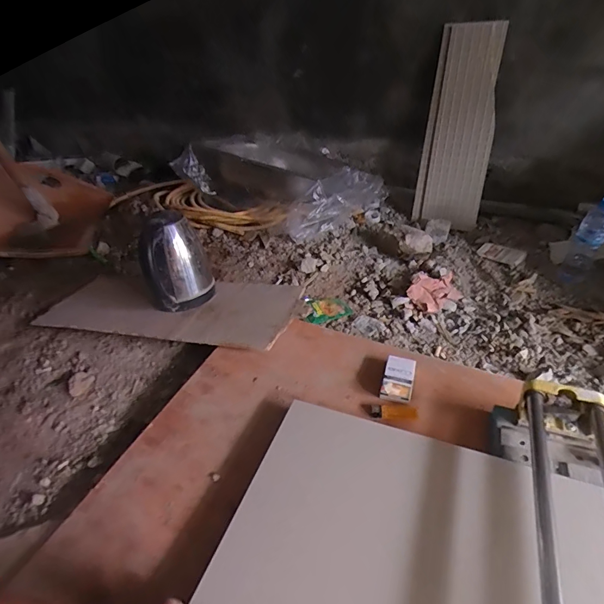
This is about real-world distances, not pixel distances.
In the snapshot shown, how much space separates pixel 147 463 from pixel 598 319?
0.958 meters

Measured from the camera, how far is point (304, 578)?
468 millimetres

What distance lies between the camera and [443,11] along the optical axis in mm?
1030

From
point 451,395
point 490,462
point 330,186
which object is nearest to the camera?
point 490,462

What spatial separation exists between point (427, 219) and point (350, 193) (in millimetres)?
265

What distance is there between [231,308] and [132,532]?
1.626ft

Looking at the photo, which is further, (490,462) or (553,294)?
(553,294)

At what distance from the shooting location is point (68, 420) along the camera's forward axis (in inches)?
27.76

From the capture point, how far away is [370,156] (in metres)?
1.361

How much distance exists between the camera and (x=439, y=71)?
1091 millimetres

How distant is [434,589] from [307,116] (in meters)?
1.301

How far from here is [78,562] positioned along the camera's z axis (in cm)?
51.6

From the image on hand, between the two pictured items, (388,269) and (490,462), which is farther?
(388,269)

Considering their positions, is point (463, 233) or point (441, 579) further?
point (463, 233)

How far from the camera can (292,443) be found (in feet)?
1.982

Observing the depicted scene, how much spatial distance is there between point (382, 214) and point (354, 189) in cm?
12.7

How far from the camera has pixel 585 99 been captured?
103.5cm

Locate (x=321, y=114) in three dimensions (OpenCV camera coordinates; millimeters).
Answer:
(66, -626, 1312)

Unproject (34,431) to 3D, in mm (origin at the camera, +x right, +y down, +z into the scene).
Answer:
(-472, 229, 692)

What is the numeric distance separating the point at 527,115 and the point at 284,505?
1180mm

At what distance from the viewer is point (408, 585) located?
454mm

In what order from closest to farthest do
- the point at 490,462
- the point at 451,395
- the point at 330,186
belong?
1. the point at 490,462
2. the point at 451,395
3. the point at 330,186

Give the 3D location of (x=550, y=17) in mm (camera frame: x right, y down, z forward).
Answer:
(603, -689, 952)
